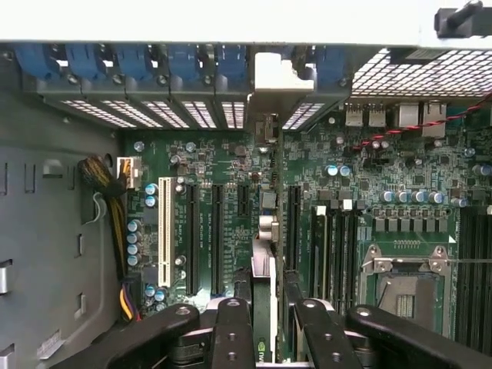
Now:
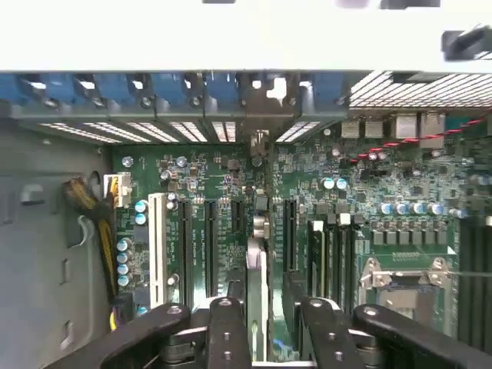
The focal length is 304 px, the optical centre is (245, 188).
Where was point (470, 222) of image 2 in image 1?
[470, 211]
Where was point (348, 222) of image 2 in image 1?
[351, 208]
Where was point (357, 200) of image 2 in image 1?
[359, 187]
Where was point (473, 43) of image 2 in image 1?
[465, 20]
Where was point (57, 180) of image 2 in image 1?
[74, 157]
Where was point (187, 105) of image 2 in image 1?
[200, 83]
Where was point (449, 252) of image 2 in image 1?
[450, 241]
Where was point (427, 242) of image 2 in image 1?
[428, 230]
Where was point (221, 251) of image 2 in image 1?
[226, 234]
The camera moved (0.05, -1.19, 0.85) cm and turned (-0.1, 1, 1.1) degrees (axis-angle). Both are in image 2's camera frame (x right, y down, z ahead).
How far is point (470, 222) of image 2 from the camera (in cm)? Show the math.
In image 1: (470, 211)
Lens distortion: small
Without the rotation = (470, 211) rotated by (0.1, -1, -1.1) degrees = (462, 206)
Disparity in y = 206 - 222 = -16 px
Pixels from centre = 206 - 188 = 18 px
Depth = (focal length × move down - pixels from centre × move ahead) / disparity = (304 × (-1.19) - 18 × 0.85) / (-16) = (-361.76 - 15.3) / (-16) = -377.06 / (-16) = 23.6 cm
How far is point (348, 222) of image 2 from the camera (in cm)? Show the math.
In image 1: (351, 208)
Lens distortion: small
Without the rotation = (351, 208) rotated by (0.1, -1, -1.1) degrees = (345, 205)
Disparity in y = 205 - 222 = -17 px
Pixels from centre = 205 - 188 = 17 px
Depth = (focal length × move down - pixels from centre × move ahead) / disparity = (304 × (-1.19) - 17 × 0.85) / (-17) = (-361.76 - 14.45) / (-17) = -376.21 / (-17) = 22.1 cm
